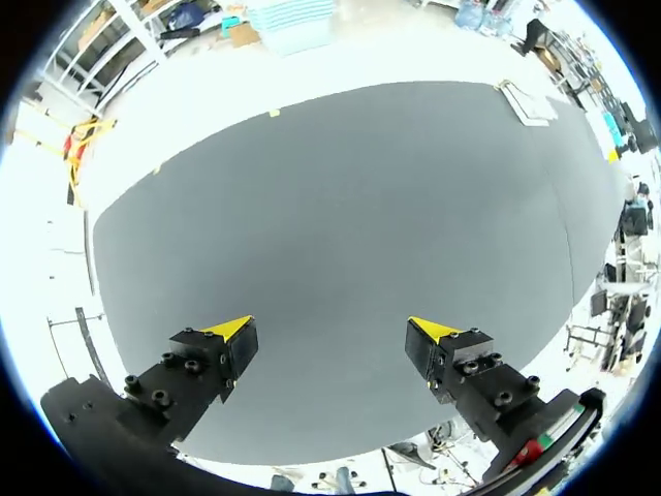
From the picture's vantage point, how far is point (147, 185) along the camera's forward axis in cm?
33.0

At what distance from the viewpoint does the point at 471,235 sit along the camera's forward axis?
316 mm

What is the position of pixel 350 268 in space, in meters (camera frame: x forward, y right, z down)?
(0.315, 0.029, 0.032)

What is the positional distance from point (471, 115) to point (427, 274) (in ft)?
1.18

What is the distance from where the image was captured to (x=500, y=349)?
299 millimetres

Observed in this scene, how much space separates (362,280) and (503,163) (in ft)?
1.26

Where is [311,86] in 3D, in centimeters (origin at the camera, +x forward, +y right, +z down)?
(33.6, -3.6, -30.4)

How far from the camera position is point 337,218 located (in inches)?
12.61

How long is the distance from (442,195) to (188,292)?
0.46m

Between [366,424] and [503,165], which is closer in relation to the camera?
[366,424]

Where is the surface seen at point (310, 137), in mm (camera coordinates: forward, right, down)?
(330, -33, -178)

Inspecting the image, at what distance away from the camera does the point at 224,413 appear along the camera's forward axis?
299 millimetres

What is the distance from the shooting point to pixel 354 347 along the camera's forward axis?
30.7 centimetres

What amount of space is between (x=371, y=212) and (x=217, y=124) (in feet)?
1.10

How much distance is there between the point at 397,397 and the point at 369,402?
4.9cm

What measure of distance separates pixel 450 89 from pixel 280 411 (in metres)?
0.74

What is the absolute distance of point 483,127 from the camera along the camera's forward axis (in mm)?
331

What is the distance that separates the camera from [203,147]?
0.33m

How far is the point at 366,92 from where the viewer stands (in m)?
0.34
